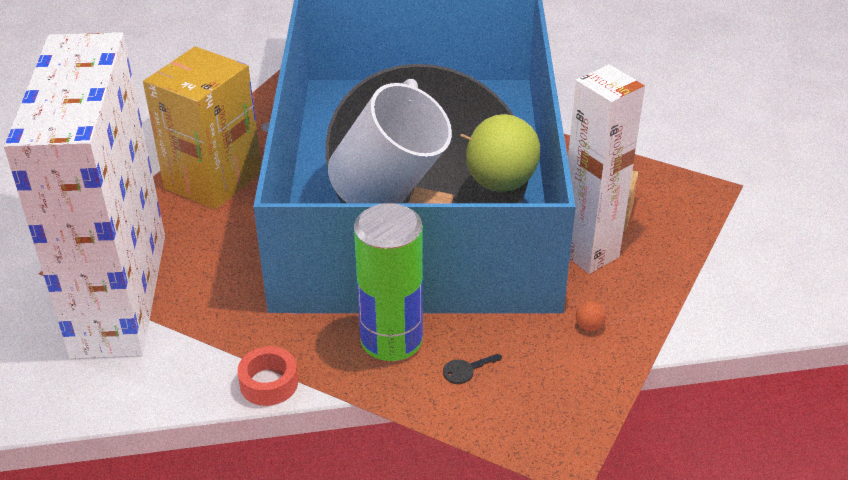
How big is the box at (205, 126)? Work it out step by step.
True size ≈ 15.2 cm
Edge pixels: (190, 49), (221, 204)
Apparent size = √((221 - 190)² + (204 - 49)²) = 158 px
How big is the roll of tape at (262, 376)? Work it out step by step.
True size ≈ 4.5 cm
Edge pixels: (239, 380), (296, 371)
Apparent size = √((296 - 239)² + (380 - 371)²) = 58 px
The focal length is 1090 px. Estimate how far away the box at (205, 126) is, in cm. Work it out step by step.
Distance from the camera = focal length · true size / apparent size = 1090 · 15.2 / 158 = 104.9 cm
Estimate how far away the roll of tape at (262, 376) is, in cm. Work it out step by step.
Distance from the camera = focal length · true size / apparent size = 1090 · 4.5 / 58 = 84.6 cm
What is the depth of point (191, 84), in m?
1.008
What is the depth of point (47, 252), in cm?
84.3
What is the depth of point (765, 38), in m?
1.318
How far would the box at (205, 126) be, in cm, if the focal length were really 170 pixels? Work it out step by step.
Distance from the camera = focal length · true size / apparent size = 170 · 15.2 / 158 = 16.4 cm
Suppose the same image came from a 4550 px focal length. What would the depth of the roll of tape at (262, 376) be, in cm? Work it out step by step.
Distance from the camera = focal length · true size / apparent size = 4550 · 4.5 / 58 = 353.0 cm
